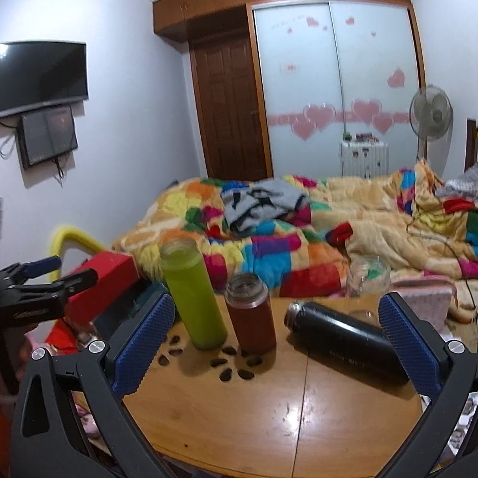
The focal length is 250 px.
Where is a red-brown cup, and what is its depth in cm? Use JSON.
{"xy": [250, 312], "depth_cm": 29.2}
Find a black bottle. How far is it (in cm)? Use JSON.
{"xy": [349, 341], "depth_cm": 27.7}
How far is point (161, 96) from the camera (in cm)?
200.4
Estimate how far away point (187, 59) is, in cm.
231.2
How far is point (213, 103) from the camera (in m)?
2.553
